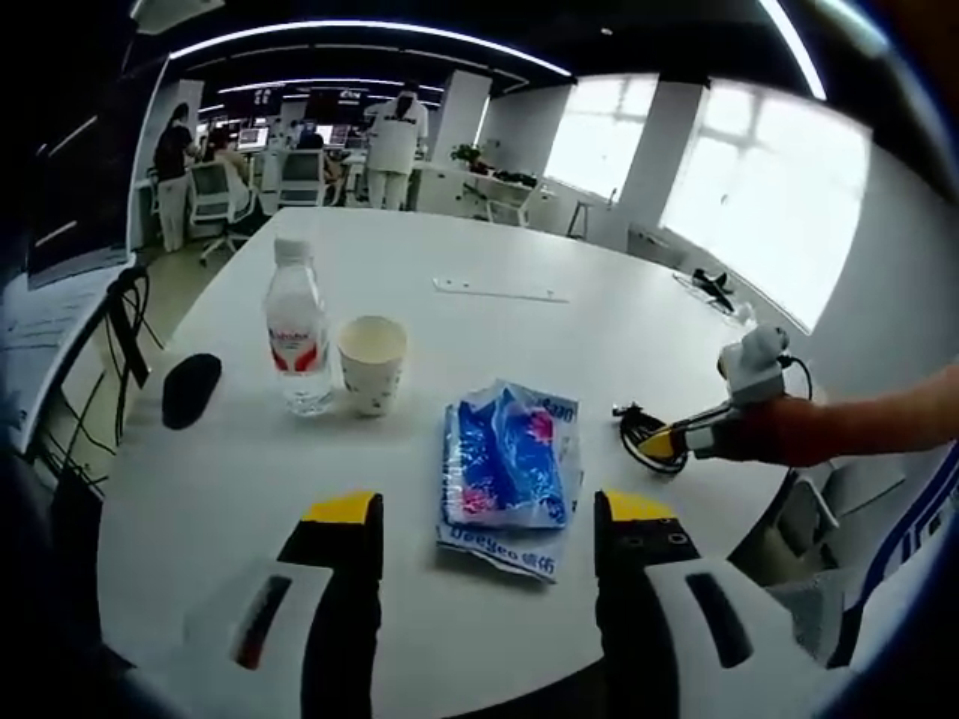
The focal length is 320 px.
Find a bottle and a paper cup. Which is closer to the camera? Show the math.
Bottle: pixel (297, 325), depth ≈ 21.2 cm
Paper cup: pixel (370, 340), depth ≈ 28.8 cm
Depths: 21.2 < 28.8
Answer: bottle
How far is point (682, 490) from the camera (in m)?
0.315
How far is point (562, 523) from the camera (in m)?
0.242
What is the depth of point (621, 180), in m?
2.972
